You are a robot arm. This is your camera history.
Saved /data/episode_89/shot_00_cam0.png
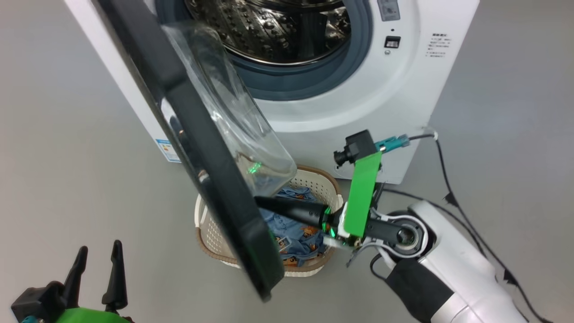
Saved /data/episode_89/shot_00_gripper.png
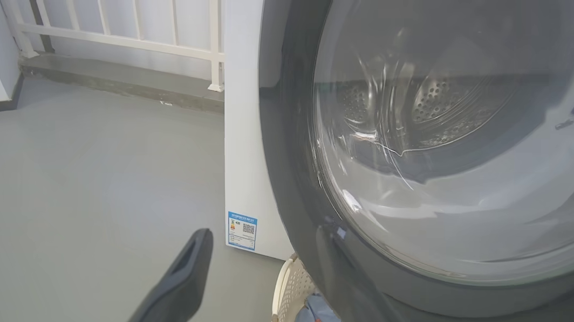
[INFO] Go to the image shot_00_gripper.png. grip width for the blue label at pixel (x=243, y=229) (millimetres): 69
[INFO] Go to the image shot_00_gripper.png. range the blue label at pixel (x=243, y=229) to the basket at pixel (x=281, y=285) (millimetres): 198
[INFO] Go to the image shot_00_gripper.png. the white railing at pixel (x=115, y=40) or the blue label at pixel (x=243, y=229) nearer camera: blue label
